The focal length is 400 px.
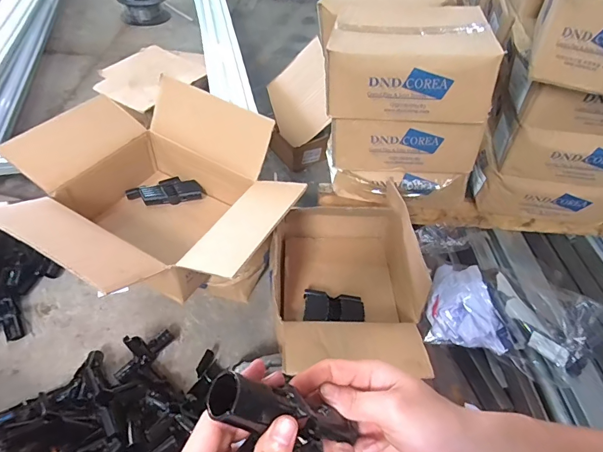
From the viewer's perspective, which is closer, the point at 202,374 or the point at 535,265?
the point at 202,374

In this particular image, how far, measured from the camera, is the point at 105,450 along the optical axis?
2.263 ft

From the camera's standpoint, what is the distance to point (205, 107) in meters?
0.89

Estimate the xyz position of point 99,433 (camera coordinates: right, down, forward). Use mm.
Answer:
(-348, 359, 709)

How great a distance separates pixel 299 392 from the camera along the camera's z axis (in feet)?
1.00

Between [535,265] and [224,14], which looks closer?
[535,265]

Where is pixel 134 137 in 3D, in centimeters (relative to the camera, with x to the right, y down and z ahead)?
(-38.2, -20.5, 93.0)

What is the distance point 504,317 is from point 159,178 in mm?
870

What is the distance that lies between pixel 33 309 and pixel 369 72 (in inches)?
35.18

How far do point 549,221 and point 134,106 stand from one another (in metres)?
1.26

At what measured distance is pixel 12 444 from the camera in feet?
2.36

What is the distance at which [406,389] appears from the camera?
30.5 centimetres

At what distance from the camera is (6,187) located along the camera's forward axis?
3.939 feet

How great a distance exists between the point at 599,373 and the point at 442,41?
743 mm

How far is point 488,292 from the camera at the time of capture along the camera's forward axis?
833 millimetres

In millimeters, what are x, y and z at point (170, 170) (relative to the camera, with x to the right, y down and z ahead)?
(-332, -141, 1026)

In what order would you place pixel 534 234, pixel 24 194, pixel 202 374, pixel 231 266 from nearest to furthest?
1. pixel 231 266
2. pixel 202 374
3. pixel 534 234
4. pixel 24 194

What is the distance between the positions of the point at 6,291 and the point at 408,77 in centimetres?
97.2

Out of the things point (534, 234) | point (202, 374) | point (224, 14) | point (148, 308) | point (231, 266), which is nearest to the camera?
point (231, 266)

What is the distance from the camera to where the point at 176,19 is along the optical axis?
2066 mm

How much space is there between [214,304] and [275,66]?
46.25 inches

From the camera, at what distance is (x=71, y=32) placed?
1.87 metres
